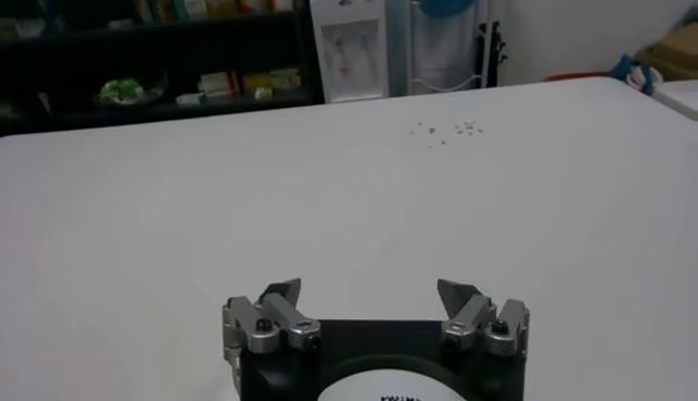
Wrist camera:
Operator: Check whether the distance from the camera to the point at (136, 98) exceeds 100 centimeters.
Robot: Yep
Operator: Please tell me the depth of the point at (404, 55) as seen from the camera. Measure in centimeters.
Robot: 182.6 centimeters
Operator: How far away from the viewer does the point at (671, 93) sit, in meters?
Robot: 0.532 meters
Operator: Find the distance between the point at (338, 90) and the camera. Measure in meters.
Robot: 1.610 meters
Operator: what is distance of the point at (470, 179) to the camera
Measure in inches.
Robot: 16.5 inches
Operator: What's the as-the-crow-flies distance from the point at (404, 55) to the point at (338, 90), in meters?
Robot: 0.463 meters
